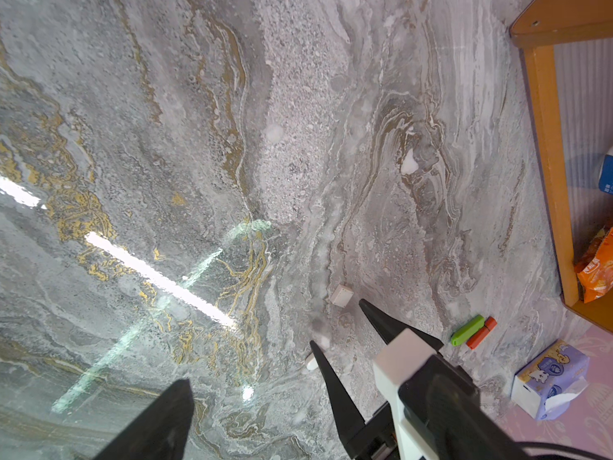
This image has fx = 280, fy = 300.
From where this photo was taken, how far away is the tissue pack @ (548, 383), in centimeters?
53.7 cm
